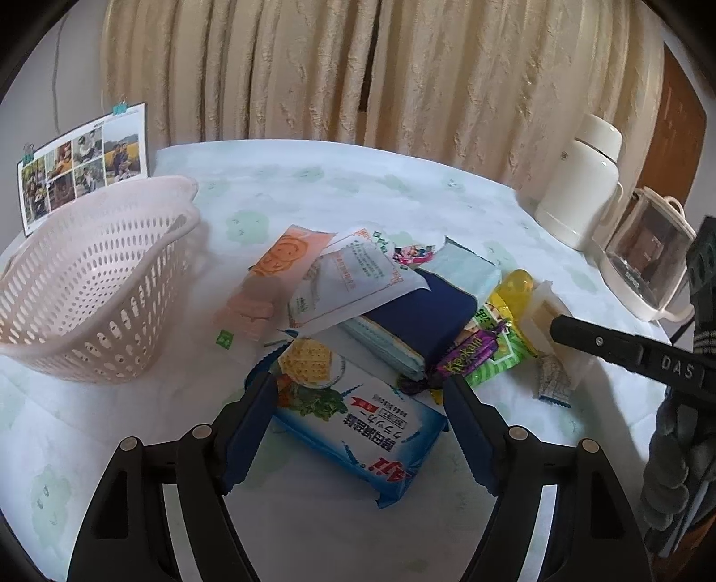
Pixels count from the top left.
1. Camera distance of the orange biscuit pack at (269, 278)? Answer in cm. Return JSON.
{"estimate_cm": 17.2}
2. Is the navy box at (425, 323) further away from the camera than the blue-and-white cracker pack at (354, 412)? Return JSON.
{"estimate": true}
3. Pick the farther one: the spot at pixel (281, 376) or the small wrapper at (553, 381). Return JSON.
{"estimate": "small wrapper at (553, 381)"}
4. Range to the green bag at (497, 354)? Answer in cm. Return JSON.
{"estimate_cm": 15.7}
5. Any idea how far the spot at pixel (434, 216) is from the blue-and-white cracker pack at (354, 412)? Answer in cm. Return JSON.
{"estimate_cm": 28.1}
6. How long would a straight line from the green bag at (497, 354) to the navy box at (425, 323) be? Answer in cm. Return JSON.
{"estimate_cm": 5.4}
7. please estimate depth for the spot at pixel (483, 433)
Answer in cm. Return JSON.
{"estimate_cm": 7.3}
